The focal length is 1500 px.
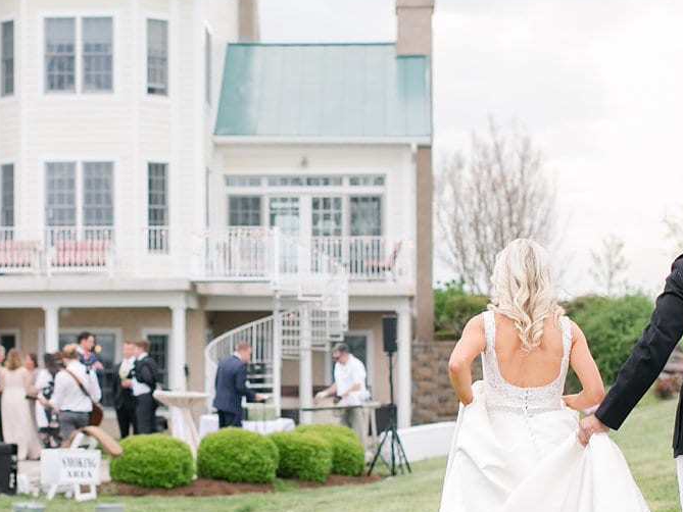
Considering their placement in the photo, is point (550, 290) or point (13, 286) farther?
point (13, 286)

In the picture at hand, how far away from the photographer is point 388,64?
1267 inches

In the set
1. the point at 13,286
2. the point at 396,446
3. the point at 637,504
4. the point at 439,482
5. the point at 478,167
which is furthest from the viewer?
the point at 478,167

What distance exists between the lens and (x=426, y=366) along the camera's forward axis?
30.8m

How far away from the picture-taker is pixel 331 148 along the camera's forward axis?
30.3 meters

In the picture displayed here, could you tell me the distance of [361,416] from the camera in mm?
22549

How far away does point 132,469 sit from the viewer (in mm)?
17417

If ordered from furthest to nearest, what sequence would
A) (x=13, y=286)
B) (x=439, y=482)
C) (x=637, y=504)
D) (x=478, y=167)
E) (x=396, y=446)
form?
(x=478, y=167)
(x=13, y=286)
(x=396, y=446)
(x=439, y=482)
(x=637, y=504)

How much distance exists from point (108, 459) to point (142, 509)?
12.9ft

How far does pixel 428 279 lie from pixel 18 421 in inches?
465

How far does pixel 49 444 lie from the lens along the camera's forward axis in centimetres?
1908

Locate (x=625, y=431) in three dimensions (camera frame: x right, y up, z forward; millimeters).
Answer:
(3961, -2465, 21089)

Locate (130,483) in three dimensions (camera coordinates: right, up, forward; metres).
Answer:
(-2.50, -2.69, 17.55)

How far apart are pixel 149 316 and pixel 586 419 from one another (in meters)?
22.8

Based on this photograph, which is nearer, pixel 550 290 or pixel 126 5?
pixel 550 290

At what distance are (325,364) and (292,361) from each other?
2.22 ft

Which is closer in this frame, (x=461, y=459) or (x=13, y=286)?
(x=461, y=459)

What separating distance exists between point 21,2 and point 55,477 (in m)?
13.7

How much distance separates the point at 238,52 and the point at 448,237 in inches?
746

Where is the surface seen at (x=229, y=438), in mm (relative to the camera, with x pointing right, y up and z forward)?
(-1353, -2196, 17987)

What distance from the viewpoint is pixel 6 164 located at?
92.7 ft

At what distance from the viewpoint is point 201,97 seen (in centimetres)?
2851

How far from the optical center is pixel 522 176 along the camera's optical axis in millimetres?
49613
